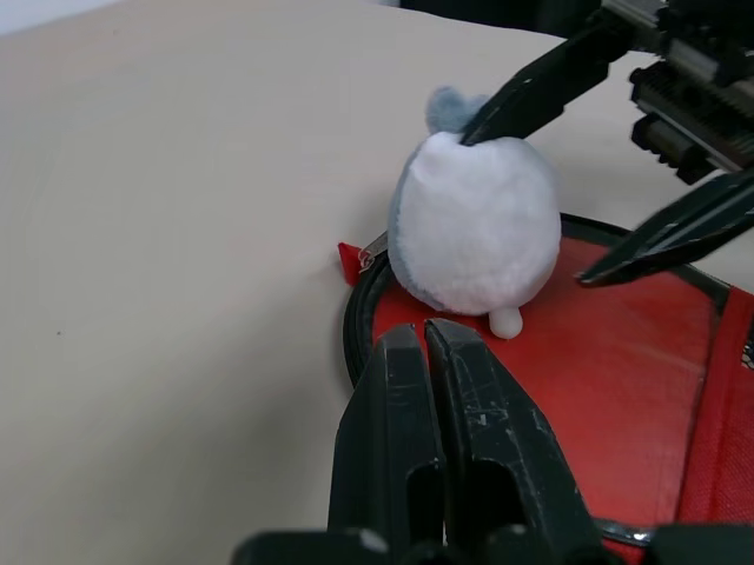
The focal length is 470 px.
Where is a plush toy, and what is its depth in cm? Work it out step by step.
Position in the image: (475, 218)
Endpoints: (444, 310), (508, 138)
Size in the image = √((508 - 444)² + (310 - 138)²) = 184 px
Actual size ≈ 7.5 cm
Depth = focal length · actual size / size in the image = 470 · 7.5 / 184 = 19.2 cm
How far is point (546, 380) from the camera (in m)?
0.19
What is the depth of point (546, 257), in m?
0.19
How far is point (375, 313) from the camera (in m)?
0.21
